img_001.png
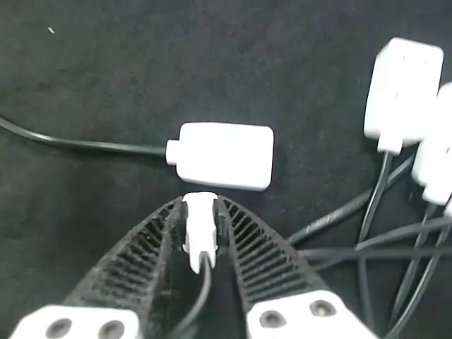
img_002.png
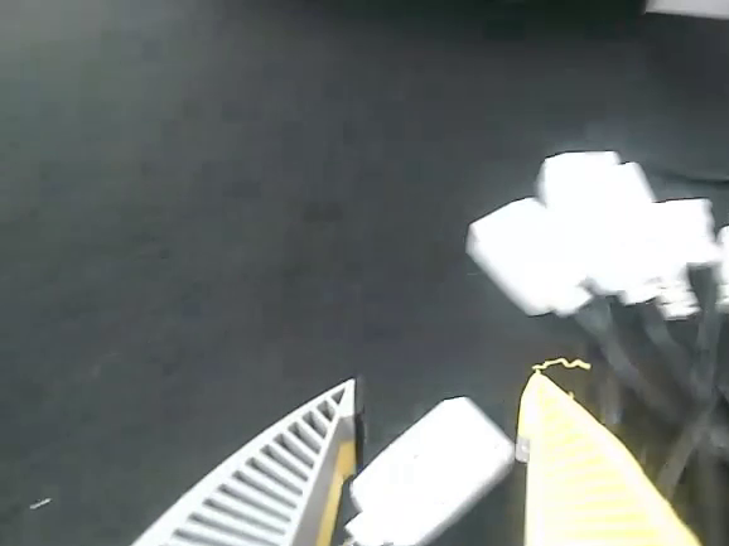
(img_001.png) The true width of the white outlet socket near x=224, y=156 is 3.4 centimetres.
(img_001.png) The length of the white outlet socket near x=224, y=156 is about 5.7 centimetres.
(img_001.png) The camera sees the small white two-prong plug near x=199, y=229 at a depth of 12.4 centimetres.
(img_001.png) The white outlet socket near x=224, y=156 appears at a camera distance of 16.9 centimetres.
